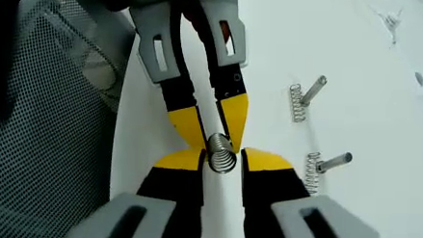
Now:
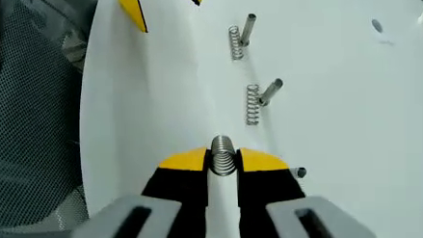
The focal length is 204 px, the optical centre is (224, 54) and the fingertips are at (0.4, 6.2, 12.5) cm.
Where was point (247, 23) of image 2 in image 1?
[314, 85]
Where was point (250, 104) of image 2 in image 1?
[309, 173]
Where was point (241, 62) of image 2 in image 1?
[302, 125]
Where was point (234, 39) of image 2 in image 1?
[295, 97]
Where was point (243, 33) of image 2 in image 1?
[306, 93]
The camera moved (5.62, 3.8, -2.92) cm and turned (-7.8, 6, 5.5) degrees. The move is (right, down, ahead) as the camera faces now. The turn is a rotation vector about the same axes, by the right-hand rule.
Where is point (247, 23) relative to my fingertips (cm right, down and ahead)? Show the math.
Match in image 1: (314, 85)
Lens distortion: too large to triangulate
Depth by eye ≈ 26.5 cm
Right of the camera = (x - centre x) × depth / focal length = (247 - 224) × 26.5 / 204 = 3.0 cm
Down from the camera = (y - centre y) × depth / focal length = (23 - 54) × 26.5 / 204 = -4.0 cm
From the fingertips = (right, down, depth) - fingertips = (3.0, -4.0, 26.5) - (0.4, 6.2, 12.5) = (2.6, -10.2, 14.0) cm
Is that point where the fingertips would close? no
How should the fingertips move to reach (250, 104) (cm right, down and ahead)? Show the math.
Match in image 1: (309, 173)
Lens distortion: too large to triangulate
Depth by eye ≈ 25.2 cm
Right of the camera ≈ 3.3 cm
Down from the camera ≈ 6.4 cm
From the fingertips = (right, down, depth) - fingertips = (3.3, 6.4, 25.2) - (0.4, 6.2, 12.5) = (2.9, 0.2, 12.7) cm
Is that point where the fingertips would close? no
